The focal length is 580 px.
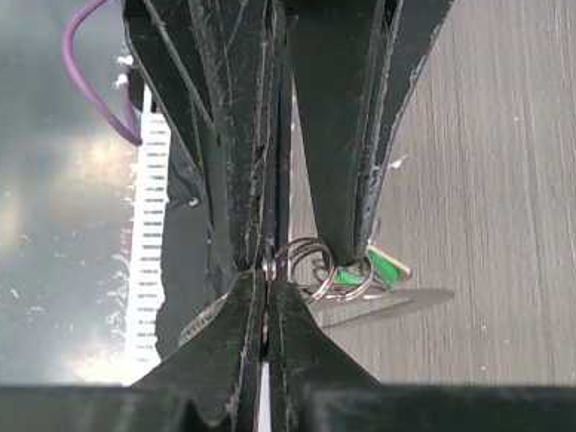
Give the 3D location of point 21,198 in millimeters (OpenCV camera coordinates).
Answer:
(-245, -16, 527)

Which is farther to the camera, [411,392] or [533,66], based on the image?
[533,66]

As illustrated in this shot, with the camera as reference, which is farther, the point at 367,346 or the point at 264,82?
the point at 367,346

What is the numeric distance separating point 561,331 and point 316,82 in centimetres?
44.7

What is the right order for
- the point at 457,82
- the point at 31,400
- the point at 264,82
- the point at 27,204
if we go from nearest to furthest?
the point at 31,400
the point at 264,82
the point at 27,204
the point at 457,82

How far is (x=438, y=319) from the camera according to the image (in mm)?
514

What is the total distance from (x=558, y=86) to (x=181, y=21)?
519 mm

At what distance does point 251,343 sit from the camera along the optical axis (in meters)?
0.098

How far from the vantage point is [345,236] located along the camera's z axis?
0.150m

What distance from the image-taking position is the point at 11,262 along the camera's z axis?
20.19 inches

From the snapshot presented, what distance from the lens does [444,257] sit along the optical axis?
52.7 cm

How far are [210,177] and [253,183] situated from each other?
0.025 metres

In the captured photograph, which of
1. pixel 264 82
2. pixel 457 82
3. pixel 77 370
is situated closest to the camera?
pixel 264 82

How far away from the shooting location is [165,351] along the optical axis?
1.633ft

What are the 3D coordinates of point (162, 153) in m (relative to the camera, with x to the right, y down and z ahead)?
(-0.117, -0.058, 0.540)

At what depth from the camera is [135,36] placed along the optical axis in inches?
6.35

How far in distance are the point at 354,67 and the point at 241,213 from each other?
4.4 cm

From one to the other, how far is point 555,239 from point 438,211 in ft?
0.359

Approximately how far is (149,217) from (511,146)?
0.345 meters

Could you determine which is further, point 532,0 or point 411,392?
point 532,0

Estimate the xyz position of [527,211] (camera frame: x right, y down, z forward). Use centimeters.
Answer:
(22.1, -0.4, 53.9)

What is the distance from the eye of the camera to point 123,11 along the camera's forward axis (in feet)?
0.512

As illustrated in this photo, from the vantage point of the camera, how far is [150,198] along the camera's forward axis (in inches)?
20.87
